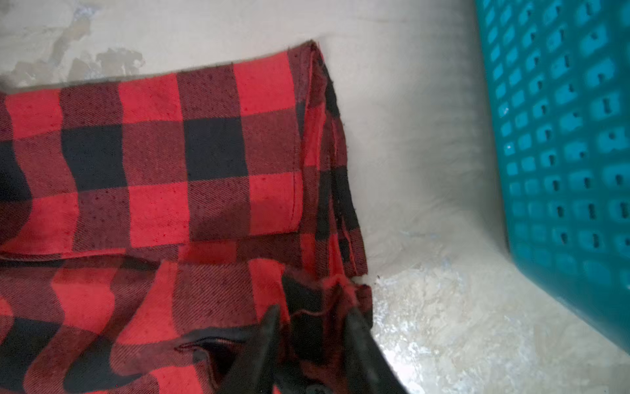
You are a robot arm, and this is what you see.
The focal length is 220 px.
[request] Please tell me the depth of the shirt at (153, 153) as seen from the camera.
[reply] 14.2 cm
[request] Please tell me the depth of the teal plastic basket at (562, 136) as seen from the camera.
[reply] 9.0 cm
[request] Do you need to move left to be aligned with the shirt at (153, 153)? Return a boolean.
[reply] true
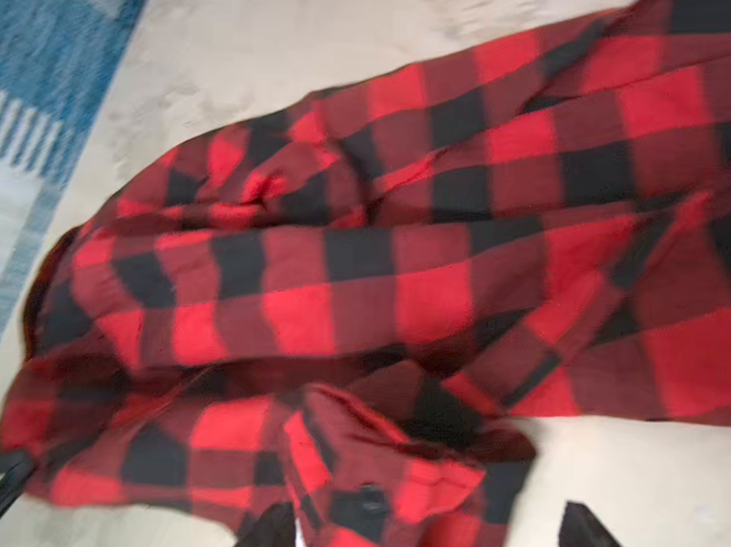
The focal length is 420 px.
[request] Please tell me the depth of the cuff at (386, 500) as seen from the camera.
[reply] 18.0 cm
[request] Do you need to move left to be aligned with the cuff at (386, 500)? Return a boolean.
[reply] true
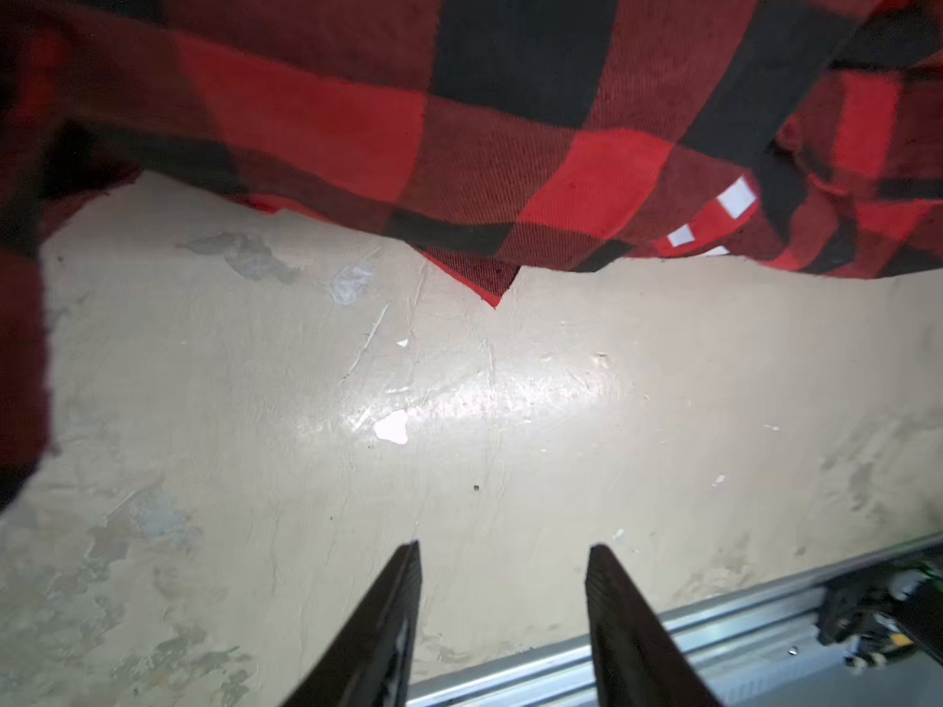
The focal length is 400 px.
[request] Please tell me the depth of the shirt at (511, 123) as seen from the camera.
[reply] 9.3 cm
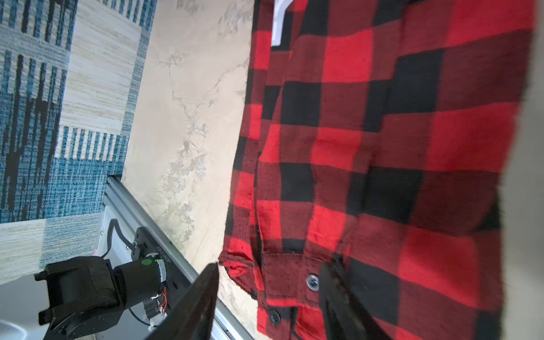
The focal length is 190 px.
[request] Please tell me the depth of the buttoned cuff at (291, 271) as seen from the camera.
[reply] 18.0 cm
